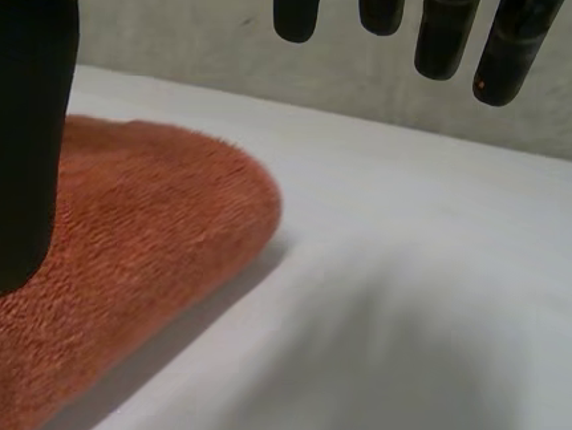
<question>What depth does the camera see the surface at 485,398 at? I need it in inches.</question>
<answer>Around 8.5 in</answer>
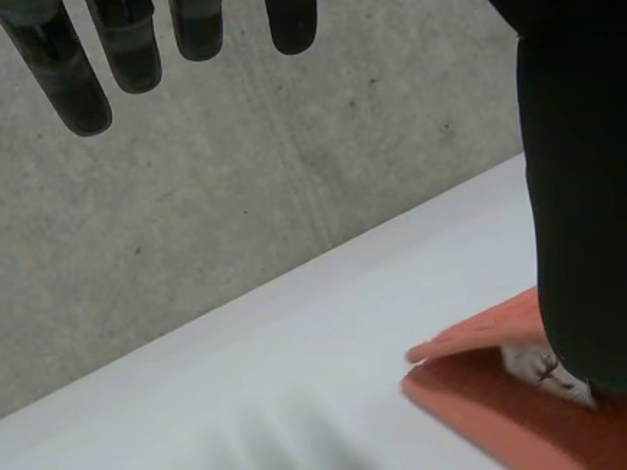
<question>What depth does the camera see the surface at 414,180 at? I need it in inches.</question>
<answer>Around 28.3 in</answer>
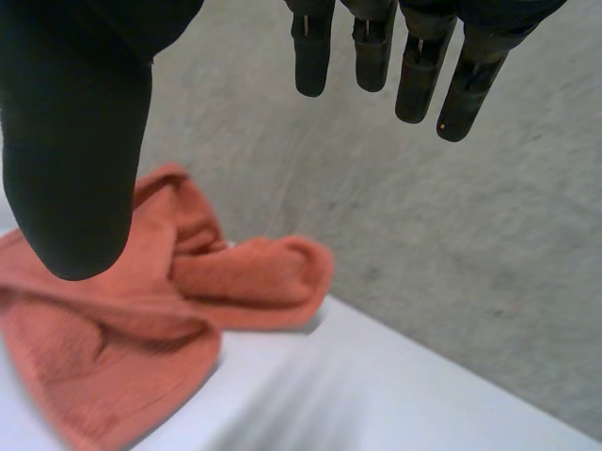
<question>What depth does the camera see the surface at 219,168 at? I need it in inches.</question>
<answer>Around 28.7 in</answer>
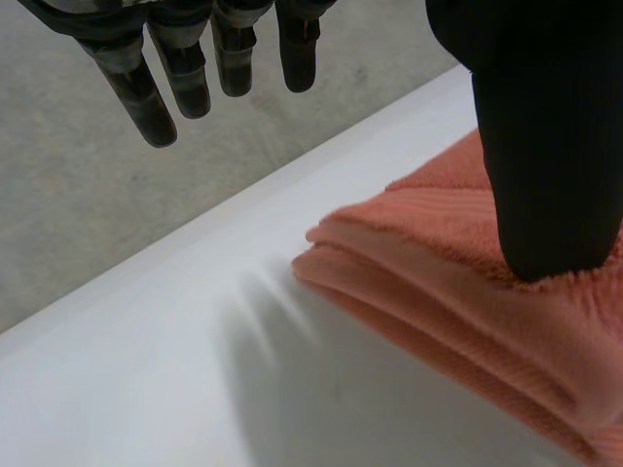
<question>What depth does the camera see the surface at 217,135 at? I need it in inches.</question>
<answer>Around 24.0 in</answer>
